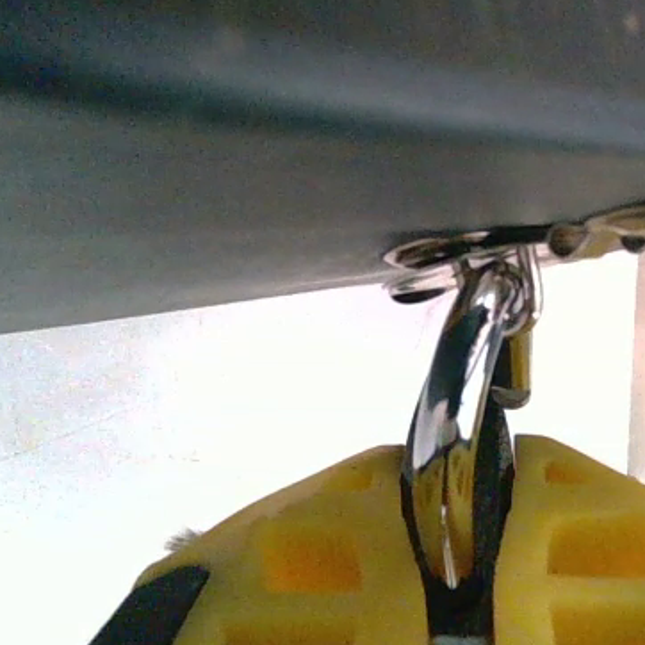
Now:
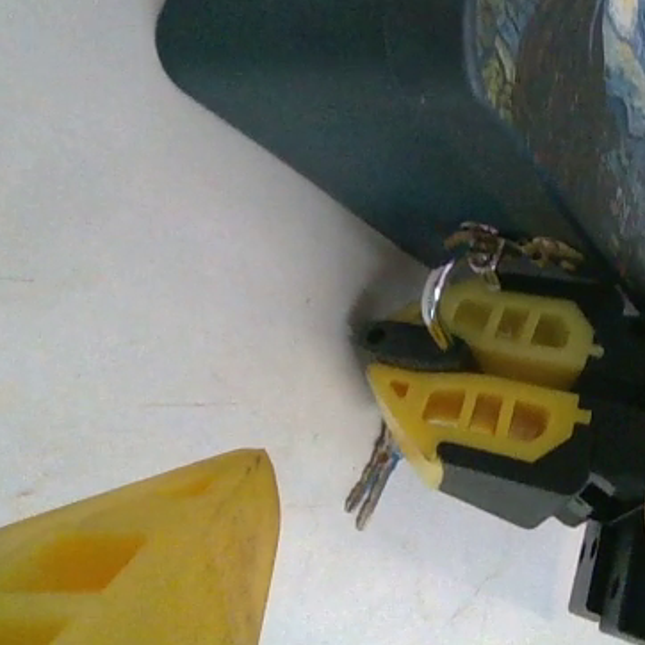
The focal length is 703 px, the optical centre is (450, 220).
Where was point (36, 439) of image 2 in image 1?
out of view
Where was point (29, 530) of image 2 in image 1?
on the gripper
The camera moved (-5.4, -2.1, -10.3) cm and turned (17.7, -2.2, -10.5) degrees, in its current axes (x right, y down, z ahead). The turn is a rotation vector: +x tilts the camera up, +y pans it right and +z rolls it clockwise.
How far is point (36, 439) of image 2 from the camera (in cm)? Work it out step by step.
Match in image 1: out of view, so can't triangulate
Depth by eye ≈ 12.9 cm
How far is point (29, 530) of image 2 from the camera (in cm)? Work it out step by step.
Match in image 1: it moves with the camera, so can't triangulate
Depth by eye ≈ 7.0 cm
